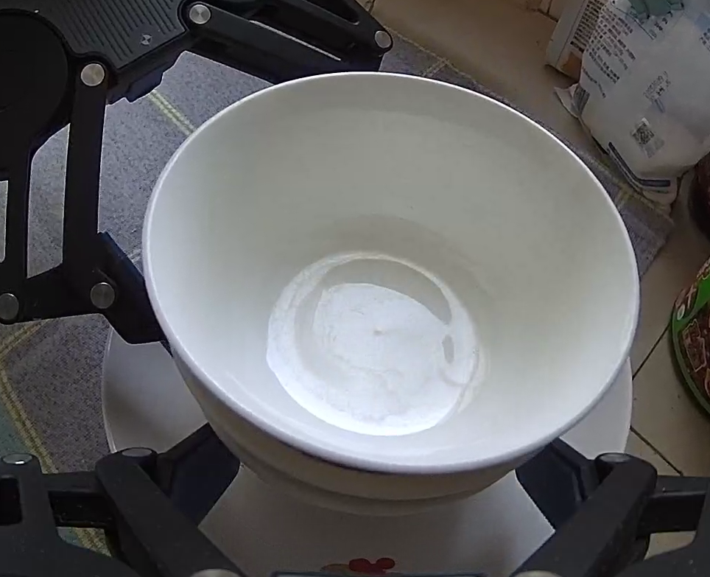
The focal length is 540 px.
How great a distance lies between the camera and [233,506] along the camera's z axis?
0.162 meters

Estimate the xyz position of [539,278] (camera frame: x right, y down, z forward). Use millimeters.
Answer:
(45, -2, 128)

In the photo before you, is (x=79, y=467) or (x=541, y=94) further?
(x=541, y=94)

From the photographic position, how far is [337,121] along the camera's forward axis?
137 mm

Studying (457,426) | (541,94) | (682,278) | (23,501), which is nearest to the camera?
(23,501)

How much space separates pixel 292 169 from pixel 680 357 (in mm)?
198

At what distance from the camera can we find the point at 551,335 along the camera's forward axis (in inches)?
4.62

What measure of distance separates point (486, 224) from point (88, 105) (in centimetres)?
11.5

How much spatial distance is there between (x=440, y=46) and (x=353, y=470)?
1.109 ft

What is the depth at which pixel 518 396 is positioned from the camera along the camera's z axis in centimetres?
11.4

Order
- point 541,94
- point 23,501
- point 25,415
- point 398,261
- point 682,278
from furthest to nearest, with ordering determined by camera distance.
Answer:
point 541,94 → point 682,278 → point 25,415 → point 398,261 → point 23,501

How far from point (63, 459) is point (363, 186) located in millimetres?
168

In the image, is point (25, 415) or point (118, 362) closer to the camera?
point (118, 362)

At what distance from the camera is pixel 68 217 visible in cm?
13.4

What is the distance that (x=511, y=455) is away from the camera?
0.082 meters

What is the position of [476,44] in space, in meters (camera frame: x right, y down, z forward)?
(0.085, -0.174, 0.356)

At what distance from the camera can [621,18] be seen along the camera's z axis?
25.7 centimetres

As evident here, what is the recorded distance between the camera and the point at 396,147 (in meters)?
0.141

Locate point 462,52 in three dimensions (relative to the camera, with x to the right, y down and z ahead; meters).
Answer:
(0.073, -0.163, 0.348)

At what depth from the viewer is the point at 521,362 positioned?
0.123 meters

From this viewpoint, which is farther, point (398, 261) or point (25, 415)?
point (25, 415)

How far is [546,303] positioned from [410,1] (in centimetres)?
34.7
